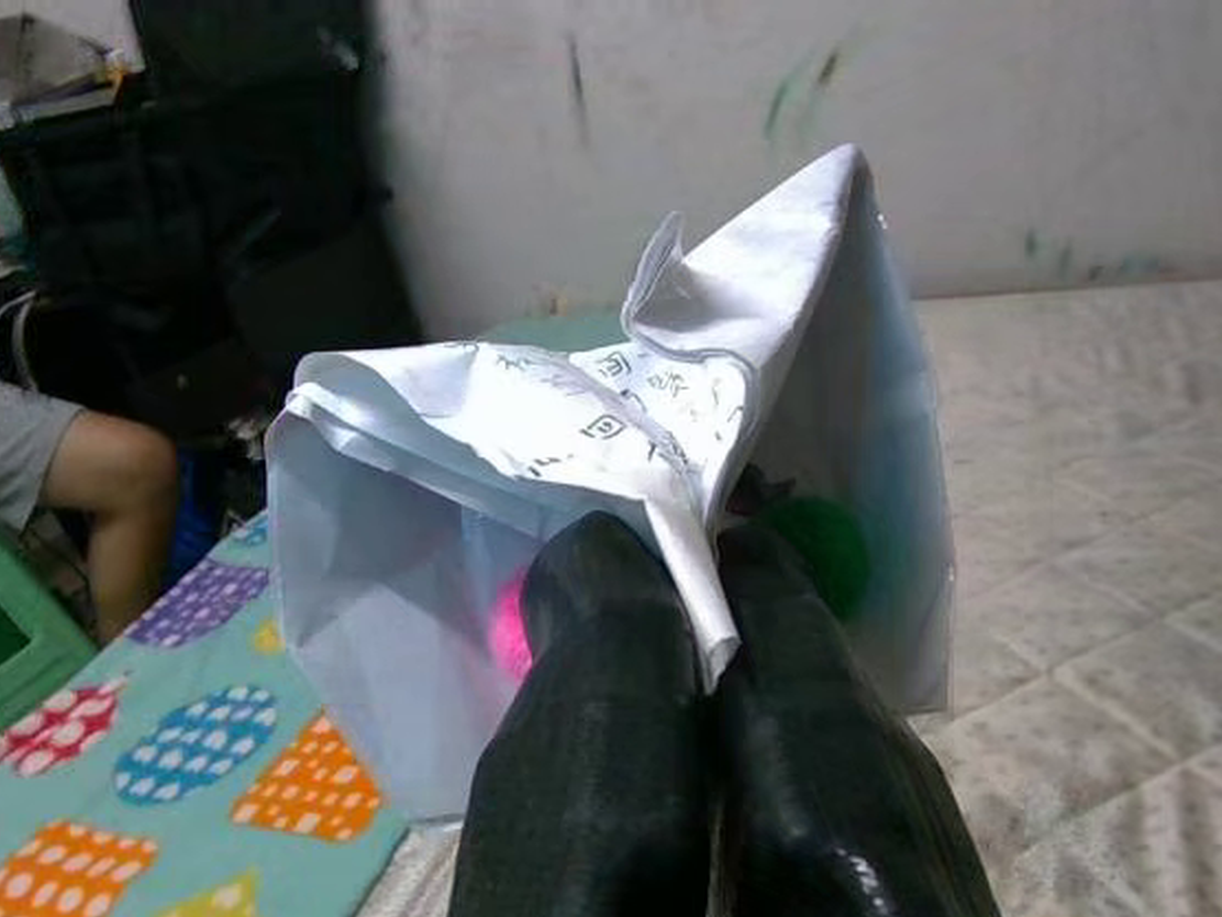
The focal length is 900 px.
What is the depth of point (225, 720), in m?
0.774
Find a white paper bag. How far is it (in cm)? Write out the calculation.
Position in the image: (429, 467)
Opposite edges: (276, 564), (932, 418)
Size in the image = √((932 − 276)² + (564 − 418)²) = 672 px
True size ≈ 9.1 cm
Depth = focal length × true size / size in the image = 900 × 9.1 / 672 = 12.2 cm
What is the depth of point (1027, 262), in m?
1.128
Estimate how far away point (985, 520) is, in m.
0.747
